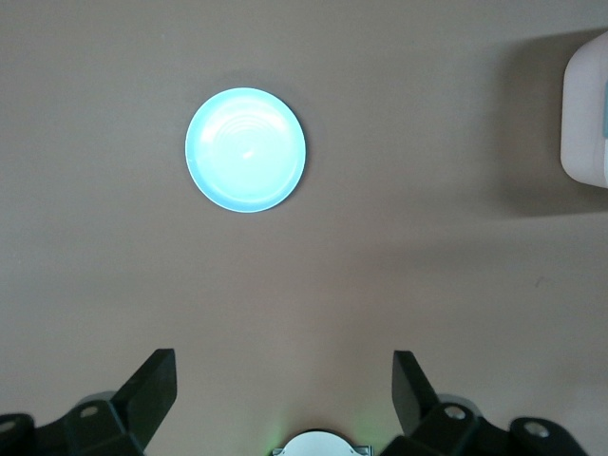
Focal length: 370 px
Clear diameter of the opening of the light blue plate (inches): 7 inches
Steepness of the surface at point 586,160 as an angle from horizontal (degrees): 83°
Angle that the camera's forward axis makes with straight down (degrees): 13°
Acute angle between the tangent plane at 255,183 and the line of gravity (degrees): 89°
